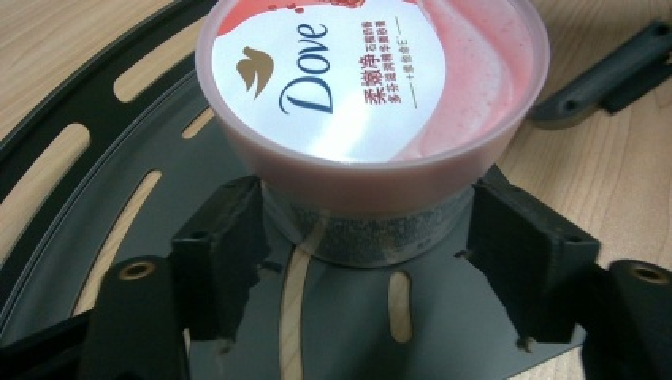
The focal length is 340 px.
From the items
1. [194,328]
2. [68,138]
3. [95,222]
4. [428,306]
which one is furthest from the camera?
[68,138]

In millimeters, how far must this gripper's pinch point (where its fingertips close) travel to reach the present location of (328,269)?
36

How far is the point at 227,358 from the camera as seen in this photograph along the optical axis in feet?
0.394

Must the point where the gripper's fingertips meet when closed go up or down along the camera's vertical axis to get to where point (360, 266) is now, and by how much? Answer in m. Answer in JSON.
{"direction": "down", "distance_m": 0.023}

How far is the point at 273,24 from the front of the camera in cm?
9.0

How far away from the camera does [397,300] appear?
128 millimetres

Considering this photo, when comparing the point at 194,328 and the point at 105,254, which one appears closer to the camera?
the point at 194,328

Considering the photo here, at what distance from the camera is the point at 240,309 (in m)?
0.077

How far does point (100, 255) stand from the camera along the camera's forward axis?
0.463 feet

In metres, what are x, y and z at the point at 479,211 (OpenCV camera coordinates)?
(0.038, 0.006, 0.091)

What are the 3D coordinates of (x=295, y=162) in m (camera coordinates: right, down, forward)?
(-0.008, -0.006, 0.073)

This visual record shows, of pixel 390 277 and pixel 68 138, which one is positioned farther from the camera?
pixel 68 138

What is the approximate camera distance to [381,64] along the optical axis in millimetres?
84

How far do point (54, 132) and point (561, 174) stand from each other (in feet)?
0.720

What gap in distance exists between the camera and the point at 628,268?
6.3cm

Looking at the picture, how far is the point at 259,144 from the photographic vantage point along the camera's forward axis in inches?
2.91

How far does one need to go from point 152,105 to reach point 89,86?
0.110 feet

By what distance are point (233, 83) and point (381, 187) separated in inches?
1.68

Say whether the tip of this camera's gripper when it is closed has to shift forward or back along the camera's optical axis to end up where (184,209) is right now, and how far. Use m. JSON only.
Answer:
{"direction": "forward", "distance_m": 0.038}

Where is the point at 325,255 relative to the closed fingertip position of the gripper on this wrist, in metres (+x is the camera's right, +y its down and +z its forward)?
(-0.014, 0.019, 0.019)

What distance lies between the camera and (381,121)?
0.077 meters

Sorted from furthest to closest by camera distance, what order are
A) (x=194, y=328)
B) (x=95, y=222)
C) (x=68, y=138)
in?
1. (x=68, y=138)
2. (x=95, y=222)
3. (x=194, y=328)

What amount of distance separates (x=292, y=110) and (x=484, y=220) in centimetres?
5.6

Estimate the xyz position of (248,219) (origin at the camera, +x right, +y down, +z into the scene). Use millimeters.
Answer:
(-21, 7, 82)

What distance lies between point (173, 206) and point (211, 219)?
0.293 feet

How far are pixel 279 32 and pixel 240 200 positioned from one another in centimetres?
4.5
